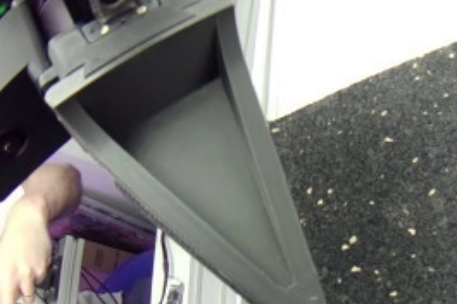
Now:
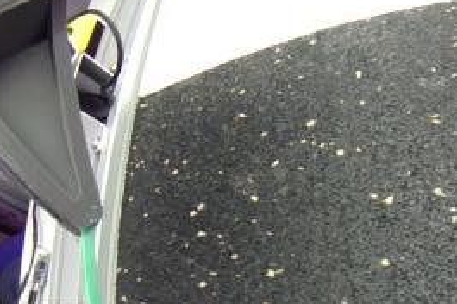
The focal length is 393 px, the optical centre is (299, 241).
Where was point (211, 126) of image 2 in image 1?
[355, 152]
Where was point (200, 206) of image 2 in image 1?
[352, 239]
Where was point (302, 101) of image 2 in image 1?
[452, 122]
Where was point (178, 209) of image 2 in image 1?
[327, 242]
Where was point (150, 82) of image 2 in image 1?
[278, 104]
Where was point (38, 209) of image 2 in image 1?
[168, 238]
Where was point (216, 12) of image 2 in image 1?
[337, 27]
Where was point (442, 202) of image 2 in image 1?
out of view
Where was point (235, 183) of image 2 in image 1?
[389, 215]
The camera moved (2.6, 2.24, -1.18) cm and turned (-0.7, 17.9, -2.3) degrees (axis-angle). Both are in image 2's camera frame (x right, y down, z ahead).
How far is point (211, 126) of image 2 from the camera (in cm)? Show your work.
Same point in image 1: (355, 152)
Lens distortion: too large to triangulate
Depth by eye ≈ 32.1 cm
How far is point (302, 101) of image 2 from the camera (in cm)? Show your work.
Same point in image 1: (452, 122)
Lens distortion: too large to triangulate
Depth by eye ≈ 28.9 cm
